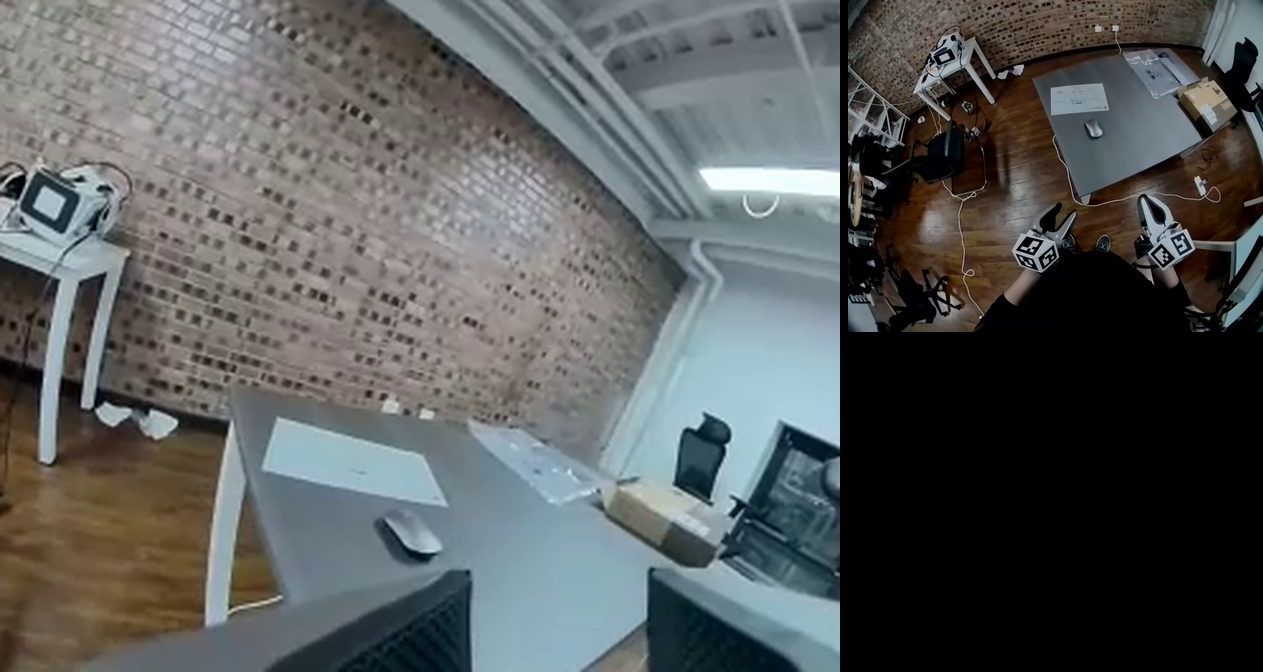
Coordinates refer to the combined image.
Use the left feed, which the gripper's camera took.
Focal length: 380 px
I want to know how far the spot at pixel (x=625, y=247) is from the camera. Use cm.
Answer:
Approximately 272.2 cm.
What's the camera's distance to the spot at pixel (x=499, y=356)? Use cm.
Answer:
The camera is 255.5 cm from the spot at pixel (x=499, y=356).
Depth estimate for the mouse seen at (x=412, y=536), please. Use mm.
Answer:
About 517 mm from the camera.
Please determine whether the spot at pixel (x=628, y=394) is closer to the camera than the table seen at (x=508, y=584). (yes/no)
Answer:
No.
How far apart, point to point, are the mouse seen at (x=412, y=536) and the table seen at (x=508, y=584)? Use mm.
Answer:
Around 156 mm.
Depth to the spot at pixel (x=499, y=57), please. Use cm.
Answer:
Looks like 202.3 cm.
